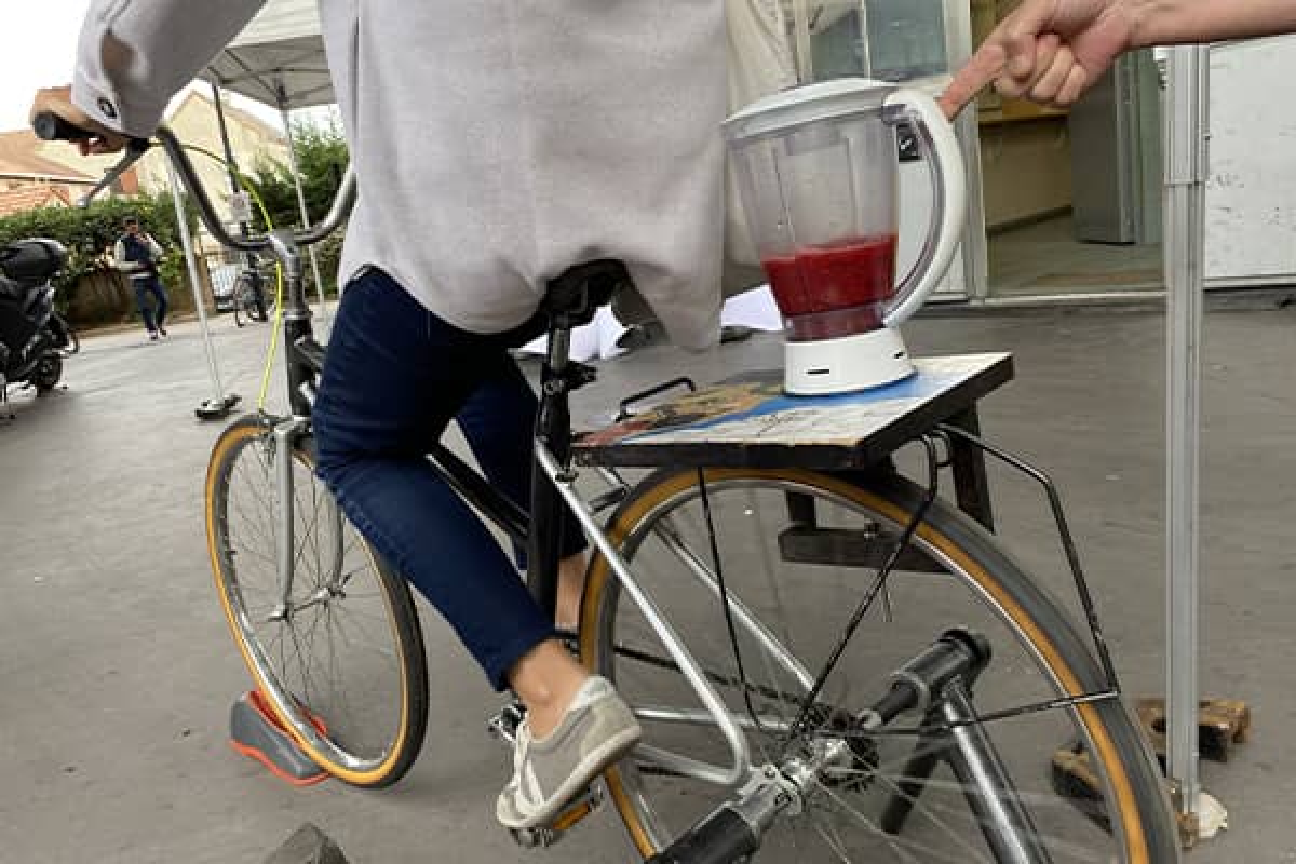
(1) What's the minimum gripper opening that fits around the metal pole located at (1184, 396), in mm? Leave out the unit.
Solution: 33
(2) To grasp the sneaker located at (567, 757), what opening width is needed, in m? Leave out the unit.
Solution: 0.111
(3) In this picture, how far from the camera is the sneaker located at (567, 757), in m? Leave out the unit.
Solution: 1.818
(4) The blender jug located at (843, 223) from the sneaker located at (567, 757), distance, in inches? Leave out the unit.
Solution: 28.5
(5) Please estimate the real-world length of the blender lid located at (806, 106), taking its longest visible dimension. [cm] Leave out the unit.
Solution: 20.1
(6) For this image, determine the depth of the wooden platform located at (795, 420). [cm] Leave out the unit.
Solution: 169.4
